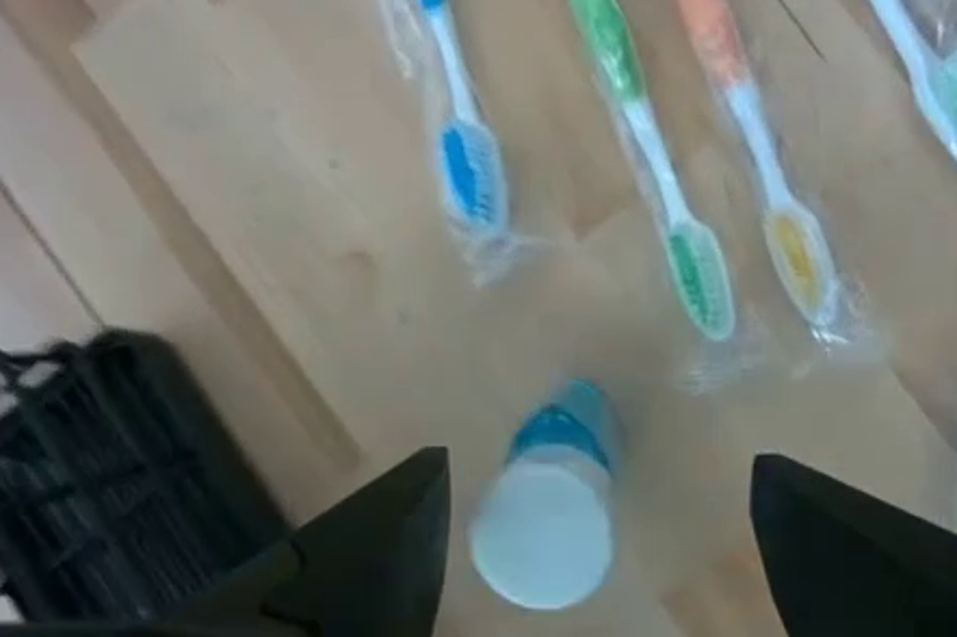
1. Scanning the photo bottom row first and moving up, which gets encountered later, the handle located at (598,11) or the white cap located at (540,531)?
the handle
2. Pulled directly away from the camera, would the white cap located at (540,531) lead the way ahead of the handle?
no
